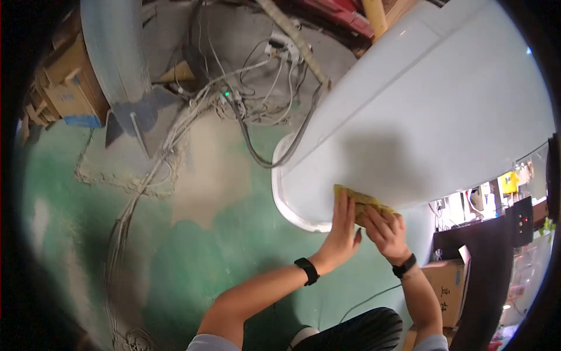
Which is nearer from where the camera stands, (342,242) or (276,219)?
(342,242)

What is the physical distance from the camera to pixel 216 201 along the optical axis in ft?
1.789

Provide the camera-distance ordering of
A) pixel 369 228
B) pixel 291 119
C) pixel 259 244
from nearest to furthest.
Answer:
pixel 369 228 < pixel 259 244 < pixel 291 119

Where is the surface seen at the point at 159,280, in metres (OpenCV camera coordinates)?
(-0.421, 0.335, 0.412)

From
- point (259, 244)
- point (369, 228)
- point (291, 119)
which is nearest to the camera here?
point (369, 228)

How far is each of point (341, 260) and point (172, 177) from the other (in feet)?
1.843

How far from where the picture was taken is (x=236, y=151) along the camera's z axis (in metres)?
0.632

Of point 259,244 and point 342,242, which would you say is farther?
point 259,244

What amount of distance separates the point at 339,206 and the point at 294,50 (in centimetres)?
52.2

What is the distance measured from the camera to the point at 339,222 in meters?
0.350

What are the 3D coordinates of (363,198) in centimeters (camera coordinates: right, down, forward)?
(15.0, 3.8, 33.1)

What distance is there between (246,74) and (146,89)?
0.413 metres

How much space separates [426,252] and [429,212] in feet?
1.117

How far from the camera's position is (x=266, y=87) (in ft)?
2.363

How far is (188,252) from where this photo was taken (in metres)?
0.466

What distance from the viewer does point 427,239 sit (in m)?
1.043

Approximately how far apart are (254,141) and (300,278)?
53.0cm

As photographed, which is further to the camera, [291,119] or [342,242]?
[291,119]

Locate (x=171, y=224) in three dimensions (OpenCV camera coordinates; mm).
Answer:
(-362, 140, 464)

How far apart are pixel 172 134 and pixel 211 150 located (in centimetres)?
16.2

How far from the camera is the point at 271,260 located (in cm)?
57.6

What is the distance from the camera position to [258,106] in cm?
71.1

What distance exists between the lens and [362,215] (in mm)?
327
